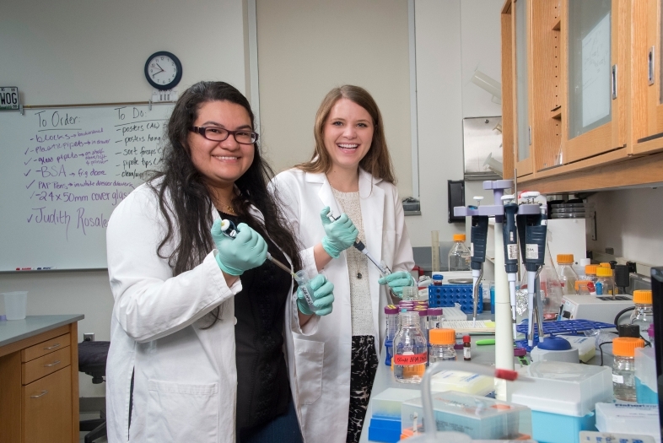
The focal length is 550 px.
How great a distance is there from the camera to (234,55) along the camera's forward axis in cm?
355

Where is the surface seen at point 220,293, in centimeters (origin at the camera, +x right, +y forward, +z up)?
(-23, 116, -15)

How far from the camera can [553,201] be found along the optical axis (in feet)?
8.10

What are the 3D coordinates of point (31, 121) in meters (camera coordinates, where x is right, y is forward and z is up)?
(-1.90, 3.49, 0.64)

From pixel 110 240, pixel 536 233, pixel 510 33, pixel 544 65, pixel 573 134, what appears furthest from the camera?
pixel 510 33

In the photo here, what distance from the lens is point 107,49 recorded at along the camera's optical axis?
3.55m

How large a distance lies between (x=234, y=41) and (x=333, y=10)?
2.29ft

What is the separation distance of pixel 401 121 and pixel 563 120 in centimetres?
212

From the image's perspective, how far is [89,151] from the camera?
3.48 meters

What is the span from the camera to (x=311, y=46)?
3.70 m

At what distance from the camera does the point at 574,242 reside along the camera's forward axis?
2.14 metres

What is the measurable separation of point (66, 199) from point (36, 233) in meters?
0.29

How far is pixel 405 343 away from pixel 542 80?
107 centimetres

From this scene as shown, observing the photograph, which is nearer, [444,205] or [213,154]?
[213,154]

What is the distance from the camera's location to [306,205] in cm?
192

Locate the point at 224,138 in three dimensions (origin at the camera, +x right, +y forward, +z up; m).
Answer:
(-0.27, 1.37, 0.21)

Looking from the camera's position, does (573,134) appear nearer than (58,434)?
Yes

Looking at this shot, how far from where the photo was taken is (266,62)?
12.2 feet

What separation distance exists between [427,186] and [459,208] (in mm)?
2559

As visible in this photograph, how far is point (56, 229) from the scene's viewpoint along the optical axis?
11.4 feet

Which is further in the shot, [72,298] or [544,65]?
[72,298]

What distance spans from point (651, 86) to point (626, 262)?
1.25 meters

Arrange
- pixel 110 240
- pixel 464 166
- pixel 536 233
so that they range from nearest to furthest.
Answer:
pixel 536 233, pixel 110 240, pixel 464 166
